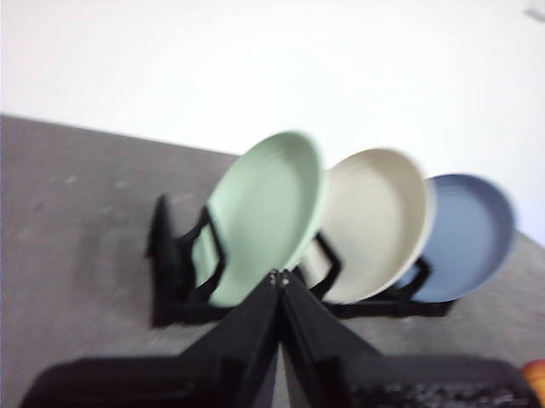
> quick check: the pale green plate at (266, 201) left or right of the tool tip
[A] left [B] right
A
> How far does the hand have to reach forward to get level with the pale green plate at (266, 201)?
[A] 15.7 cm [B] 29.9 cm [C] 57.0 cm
B
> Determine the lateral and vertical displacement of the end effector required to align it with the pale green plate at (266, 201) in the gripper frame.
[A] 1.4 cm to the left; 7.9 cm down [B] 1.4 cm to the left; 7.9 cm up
A
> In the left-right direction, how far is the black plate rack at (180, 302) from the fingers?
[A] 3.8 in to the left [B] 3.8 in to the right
A
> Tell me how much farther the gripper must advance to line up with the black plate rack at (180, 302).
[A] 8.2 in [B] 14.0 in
A
